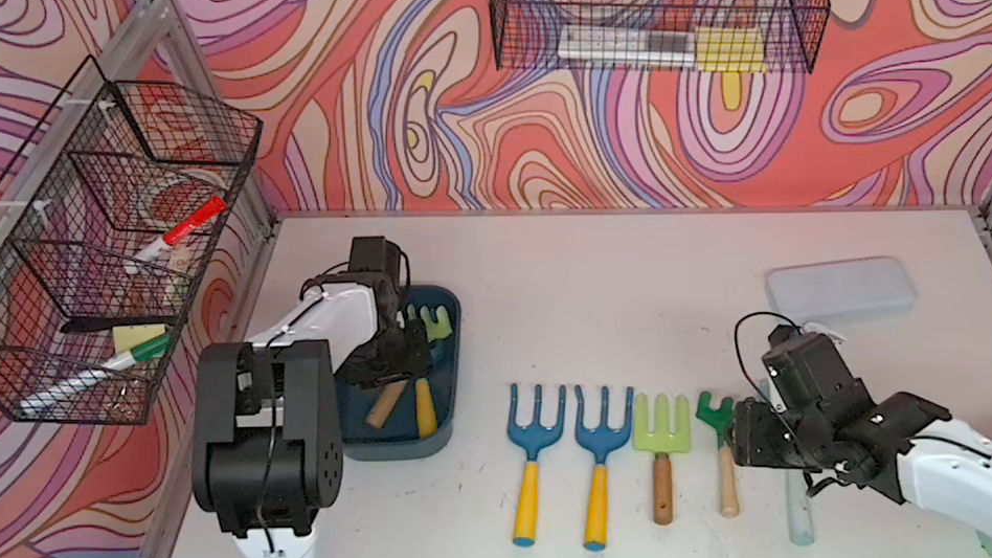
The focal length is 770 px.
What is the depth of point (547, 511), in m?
0.916
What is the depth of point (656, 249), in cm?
126.4
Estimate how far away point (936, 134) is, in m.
1.166
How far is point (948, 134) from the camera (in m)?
1.165
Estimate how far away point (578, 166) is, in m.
1.212
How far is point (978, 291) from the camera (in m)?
1.141
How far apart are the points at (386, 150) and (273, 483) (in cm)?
72.2
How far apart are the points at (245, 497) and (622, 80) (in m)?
0.763
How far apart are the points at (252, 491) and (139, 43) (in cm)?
61.6
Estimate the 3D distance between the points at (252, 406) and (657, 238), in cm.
77.8
